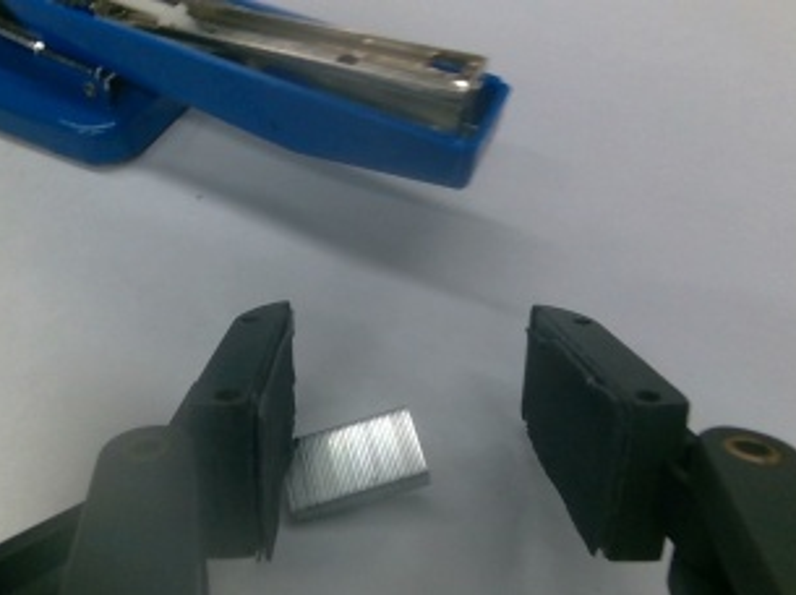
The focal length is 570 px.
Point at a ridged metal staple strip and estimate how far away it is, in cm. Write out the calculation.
Pixel: (356, 463)
Edges: (341, 425), (362, 503)
Span in the image = √((362 − 341)² + (503 − 425)²) = 81 px
True span ≈ 1.4 cm
Distance from the camera = focal length × true span / span in the image = 570 × 1.4 / 81 = 9.9 cm
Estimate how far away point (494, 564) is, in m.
0.099
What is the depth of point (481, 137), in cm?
10.6
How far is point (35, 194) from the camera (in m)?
0.136
